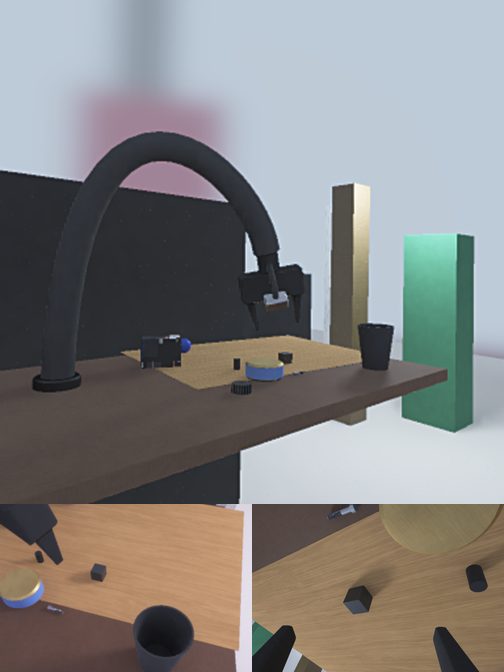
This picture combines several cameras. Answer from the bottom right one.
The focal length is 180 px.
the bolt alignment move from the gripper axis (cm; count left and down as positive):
+2.5, -5.7
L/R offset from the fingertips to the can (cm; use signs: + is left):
-5.2
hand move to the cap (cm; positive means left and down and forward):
-10.5, -0.1, +6.8
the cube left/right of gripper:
left
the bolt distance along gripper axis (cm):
9.8
